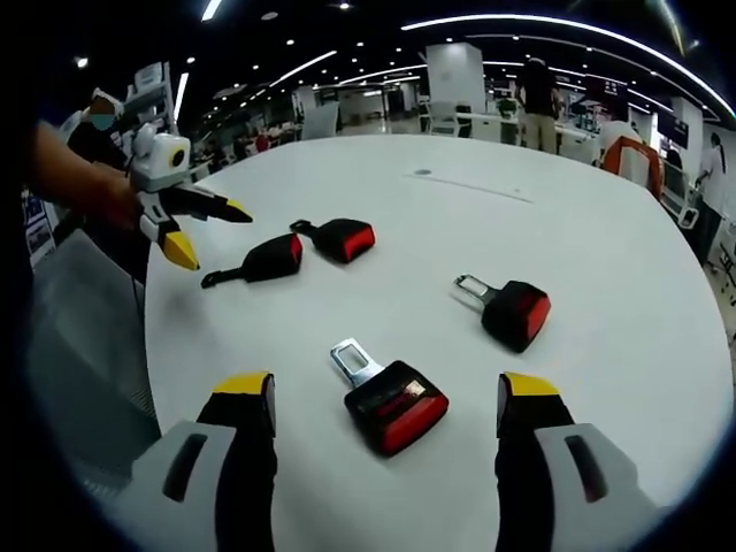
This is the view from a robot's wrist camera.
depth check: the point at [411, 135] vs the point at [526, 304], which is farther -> the point at [411, 135]
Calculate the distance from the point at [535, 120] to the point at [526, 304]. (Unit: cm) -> 294.2 centimeters
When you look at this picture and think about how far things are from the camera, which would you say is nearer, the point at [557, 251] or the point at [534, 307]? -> the point at [534, 307]
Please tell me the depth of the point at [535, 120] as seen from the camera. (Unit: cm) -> 188.3 centimeters
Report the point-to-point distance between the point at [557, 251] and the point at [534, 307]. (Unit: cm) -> 15.1 centimeters
